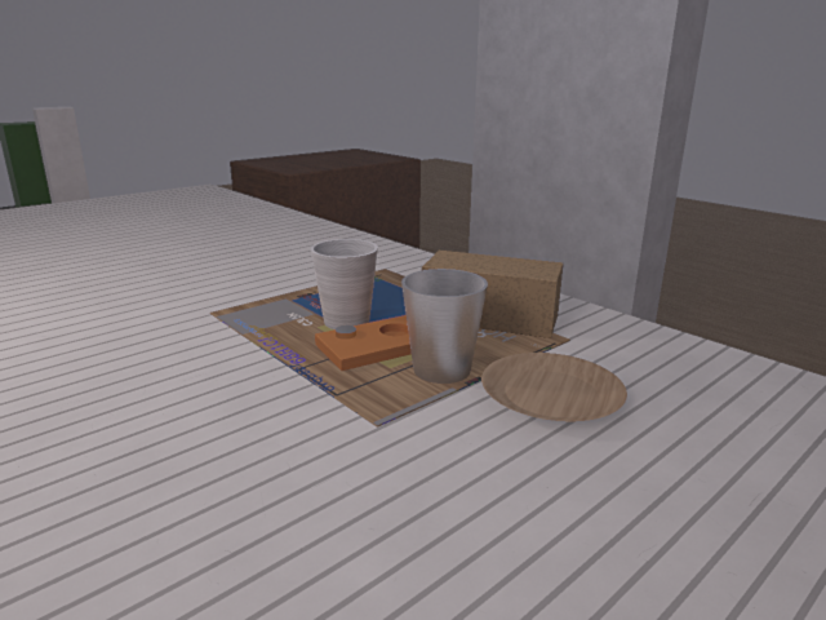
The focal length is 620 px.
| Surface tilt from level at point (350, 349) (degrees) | 1 |
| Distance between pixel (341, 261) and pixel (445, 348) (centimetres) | 17 |
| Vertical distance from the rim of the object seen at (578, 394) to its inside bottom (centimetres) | 1 |
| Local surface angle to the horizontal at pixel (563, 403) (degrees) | 0 |
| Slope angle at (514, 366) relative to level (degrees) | 24 |
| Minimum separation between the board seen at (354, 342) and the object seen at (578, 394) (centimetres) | 8 |
